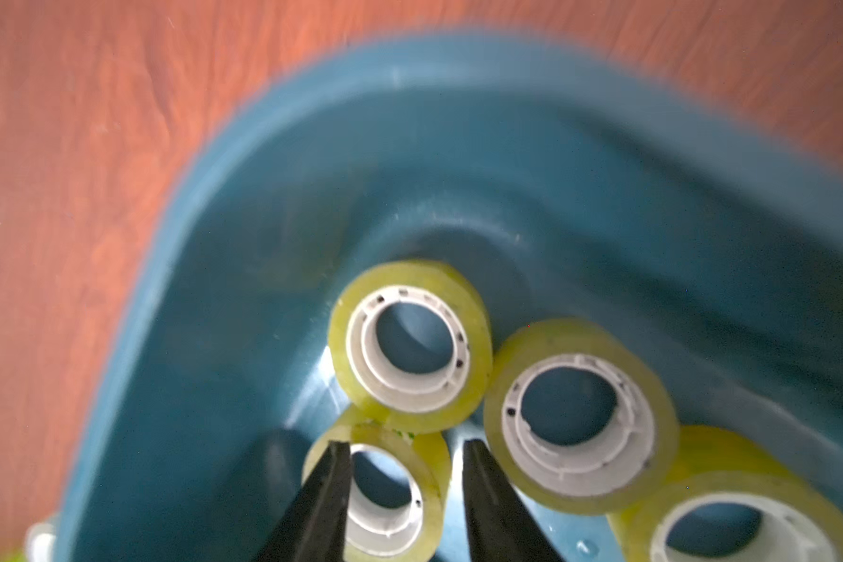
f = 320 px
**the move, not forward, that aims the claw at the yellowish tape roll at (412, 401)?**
left: 0.1 centimetres; up: 1.4 centimetres

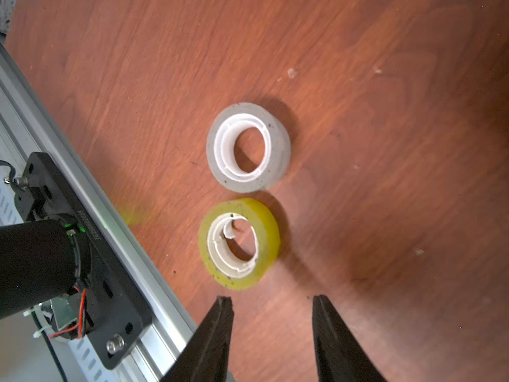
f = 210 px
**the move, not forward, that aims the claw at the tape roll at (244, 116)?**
left: 1.9 centimetres; up: 6.9 centimetres

